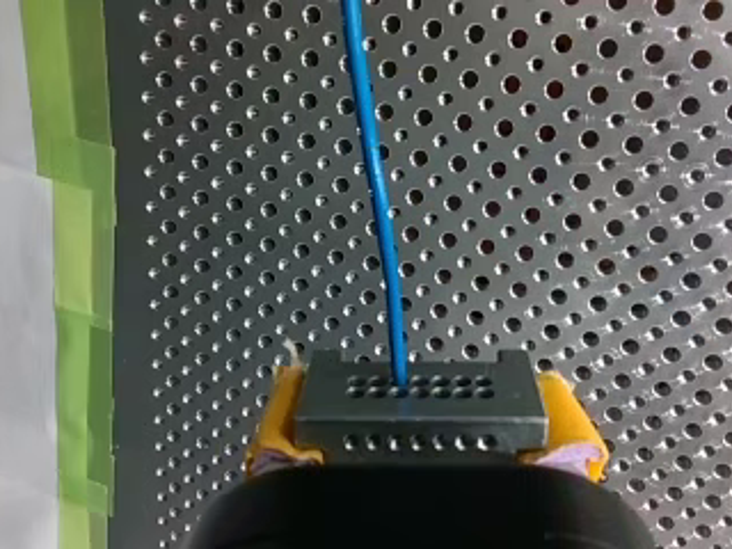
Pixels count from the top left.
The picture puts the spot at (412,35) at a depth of 33.0 centimeters.
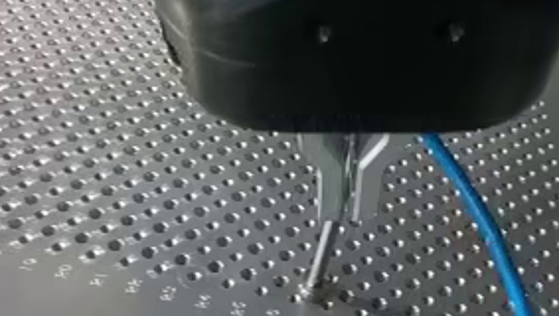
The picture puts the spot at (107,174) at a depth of 40.0 centimeters.
